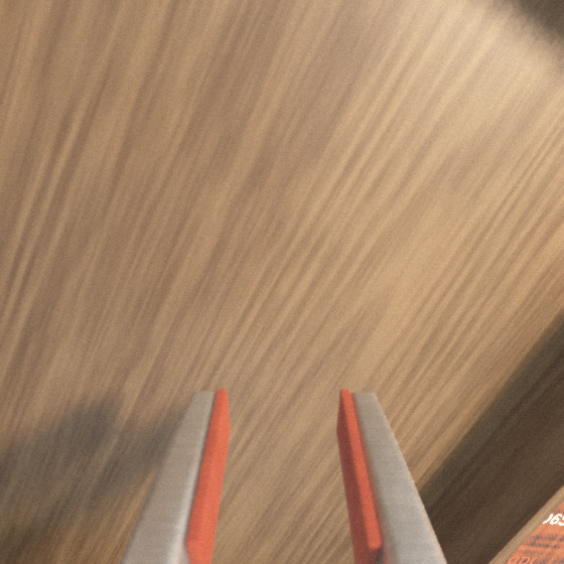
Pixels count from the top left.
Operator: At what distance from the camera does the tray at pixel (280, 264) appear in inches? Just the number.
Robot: 4.8
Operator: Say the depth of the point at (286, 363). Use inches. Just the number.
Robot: 5.4
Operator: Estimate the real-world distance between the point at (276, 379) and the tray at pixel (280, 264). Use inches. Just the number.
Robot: 1.7
